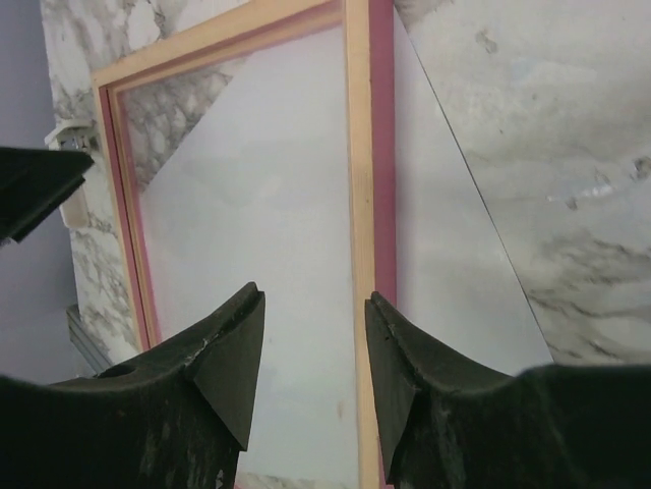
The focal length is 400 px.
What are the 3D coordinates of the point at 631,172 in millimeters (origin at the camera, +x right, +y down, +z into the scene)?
(111, -27, 144)

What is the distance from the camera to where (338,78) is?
22.1cm

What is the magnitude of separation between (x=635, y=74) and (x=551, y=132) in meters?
0.031

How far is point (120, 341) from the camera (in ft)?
1.822

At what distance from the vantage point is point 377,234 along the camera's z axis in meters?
0.207

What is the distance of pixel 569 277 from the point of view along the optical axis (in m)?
0.165

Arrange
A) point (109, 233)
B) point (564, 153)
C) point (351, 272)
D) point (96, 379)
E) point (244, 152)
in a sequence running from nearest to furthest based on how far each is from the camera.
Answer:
point (96, 379), point (564, 153), point (351, 272), point (244, 152), point (109, 233)

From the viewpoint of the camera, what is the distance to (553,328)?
0.568 ft

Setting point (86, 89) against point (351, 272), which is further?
point (86, 89)

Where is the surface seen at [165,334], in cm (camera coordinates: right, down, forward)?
(-18.5, 9.9, 44.9)

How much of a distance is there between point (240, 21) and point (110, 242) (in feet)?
1.208

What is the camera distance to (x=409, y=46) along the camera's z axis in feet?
0.622

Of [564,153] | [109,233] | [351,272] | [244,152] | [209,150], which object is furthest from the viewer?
[109,233]

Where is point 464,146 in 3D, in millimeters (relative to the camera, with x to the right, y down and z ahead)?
(62, -46, 183)

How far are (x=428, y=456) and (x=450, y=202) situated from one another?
0.146m

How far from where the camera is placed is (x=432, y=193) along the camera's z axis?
0.198 m

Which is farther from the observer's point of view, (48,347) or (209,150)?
(48,347)

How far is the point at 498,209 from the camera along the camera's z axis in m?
0.178

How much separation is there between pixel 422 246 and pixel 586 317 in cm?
7.9

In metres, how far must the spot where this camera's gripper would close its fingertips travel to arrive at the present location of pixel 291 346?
0.161

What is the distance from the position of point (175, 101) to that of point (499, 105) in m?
0.269

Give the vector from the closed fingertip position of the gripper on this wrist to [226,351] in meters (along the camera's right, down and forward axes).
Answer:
(-0.021, 0.008, -0.046)

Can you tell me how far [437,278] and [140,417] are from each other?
0.563 feet

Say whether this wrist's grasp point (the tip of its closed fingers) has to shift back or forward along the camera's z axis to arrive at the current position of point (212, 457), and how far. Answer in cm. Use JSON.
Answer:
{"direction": "back", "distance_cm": 5.8}

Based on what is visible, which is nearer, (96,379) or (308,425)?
(96,379)

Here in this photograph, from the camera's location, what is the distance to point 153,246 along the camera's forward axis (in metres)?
0.421

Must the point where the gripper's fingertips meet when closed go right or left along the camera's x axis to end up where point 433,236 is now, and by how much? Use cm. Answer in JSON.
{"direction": "right", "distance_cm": 5.9}
